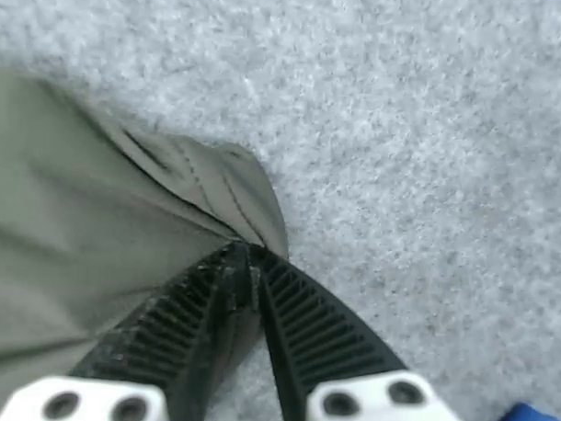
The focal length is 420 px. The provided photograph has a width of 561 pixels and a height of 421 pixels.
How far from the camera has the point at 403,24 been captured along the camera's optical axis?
117 mm

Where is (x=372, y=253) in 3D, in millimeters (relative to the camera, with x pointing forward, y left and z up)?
(135, -30, -14)

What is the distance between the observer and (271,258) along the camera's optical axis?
4.75 inches

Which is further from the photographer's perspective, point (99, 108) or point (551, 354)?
point (551, 354)

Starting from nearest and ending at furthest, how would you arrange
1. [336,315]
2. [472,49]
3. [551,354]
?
[336,315], [472,49], [551,354]

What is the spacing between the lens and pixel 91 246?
12.0 cm

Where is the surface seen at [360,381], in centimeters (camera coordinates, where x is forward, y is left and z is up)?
(7.9, -1.5, -3.2)

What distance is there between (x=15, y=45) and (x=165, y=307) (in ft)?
0.26

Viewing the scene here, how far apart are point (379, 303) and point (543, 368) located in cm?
7.1

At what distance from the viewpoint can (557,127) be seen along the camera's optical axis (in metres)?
0.13

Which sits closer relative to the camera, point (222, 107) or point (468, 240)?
point (222, 107)

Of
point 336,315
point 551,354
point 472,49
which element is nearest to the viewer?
point 336,315

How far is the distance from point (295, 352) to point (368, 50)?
8.4cm

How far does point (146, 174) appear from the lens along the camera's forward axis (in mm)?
117

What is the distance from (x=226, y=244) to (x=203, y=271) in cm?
1.4

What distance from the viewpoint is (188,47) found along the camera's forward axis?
0.368ft

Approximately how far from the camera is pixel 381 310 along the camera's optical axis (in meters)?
0.14

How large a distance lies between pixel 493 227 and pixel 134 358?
11.5cm

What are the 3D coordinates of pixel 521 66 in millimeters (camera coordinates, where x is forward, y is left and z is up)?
(125, -72, 43)

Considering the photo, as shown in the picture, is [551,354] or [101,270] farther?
[551,354]

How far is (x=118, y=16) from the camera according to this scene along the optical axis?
0.357ft

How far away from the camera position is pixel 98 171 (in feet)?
0.38

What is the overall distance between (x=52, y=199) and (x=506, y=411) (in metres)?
0.17
